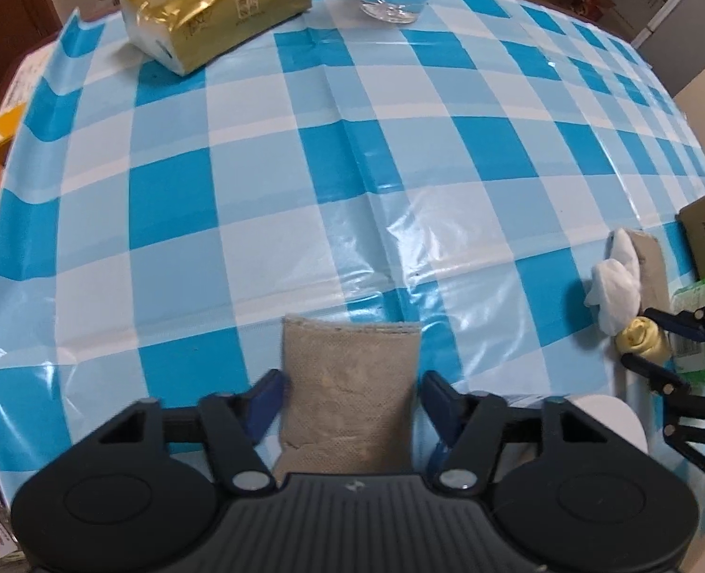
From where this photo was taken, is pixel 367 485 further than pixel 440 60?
No

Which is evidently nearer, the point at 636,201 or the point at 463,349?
the point at 463,349

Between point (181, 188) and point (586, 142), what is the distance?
1.082 ft

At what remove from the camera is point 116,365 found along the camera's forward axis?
15.1cm

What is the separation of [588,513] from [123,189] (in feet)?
0.80

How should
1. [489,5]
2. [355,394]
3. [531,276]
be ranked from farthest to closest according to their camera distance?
[489,5]
[531,276]
[355,394]

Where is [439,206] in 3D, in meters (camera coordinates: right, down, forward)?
(0.052, -0.048, 0.203)

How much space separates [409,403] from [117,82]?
0.30 m

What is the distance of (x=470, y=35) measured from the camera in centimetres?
26.5

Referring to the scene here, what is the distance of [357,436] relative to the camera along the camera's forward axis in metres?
0.15

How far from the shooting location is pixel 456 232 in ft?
0.66

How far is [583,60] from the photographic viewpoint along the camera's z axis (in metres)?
0.30

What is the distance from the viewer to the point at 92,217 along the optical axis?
0.551ft

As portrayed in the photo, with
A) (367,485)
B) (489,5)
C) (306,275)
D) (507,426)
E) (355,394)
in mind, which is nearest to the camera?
(367,485)

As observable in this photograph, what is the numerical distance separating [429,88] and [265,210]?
0.16m

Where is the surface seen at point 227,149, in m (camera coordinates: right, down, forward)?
(-0.076, -0.083, 0.192)

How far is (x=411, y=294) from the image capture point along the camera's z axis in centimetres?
18.5

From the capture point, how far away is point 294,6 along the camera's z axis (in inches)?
8.66

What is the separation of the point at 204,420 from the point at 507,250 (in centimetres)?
19.0

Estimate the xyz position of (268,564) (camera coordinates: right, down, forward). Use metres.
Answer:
(-0.012, 0.039, 0.037)

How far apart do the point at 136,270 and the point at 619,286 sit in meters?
0.28

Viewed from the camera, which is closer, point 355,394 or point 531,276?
point 355,394

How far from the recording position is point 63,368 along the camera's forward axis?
142 millimetres
